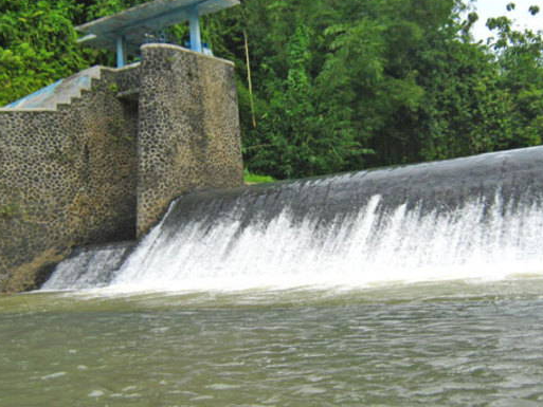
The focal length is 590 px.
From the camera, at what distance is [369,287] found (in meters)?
7.08

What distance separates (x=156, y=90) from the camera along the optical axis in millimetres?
14337

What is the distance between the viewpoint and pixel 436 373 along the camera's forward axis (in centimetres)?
299

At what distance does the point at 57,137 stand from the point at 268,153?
8.69 m

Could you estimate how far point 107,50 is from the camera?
2006 centimetres

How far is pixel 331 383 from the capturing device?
3.00 m

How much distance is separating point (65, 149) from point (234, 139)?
4422 millimetres

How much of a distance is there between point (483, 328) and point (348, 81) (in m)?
18.4

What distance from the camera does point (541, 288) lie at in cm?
553

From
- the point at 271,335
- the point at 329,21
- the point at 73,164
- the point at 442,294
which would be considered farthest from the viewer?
the point at 329,21

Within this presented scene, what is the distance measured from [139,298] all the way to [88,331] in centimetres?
288

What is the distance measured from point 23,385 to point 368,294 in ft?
12.6

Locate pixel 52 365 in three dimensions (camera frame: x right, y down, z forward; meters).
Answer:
(-1.48, 1.09, 3.99)

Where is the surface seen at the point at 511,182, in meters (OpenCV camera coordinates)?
(3.68, -0.32, 9.08)

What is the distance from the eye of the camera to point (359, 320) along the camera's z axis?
474 cm

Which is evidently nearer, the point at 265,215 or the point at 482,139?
the point at 265,215

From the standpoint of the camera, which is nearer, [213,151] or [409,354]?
[409,354]

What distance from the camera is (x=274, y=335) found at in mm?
4410

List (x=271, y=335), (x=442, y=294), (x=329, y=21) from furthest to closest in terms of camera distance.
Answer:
1. (x=329, y=21)
2. (x=442, y=294)
3. (x=271, y=335)

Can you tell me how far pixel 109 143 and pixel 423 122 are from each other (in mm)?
13577

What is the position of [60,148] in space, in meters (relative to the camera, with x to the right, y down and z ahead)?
(-5.02, -1.31, 14.15)

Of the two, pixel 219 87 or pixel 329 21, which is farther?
pixel 329 21

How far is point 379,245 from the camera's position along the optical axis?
369 inches
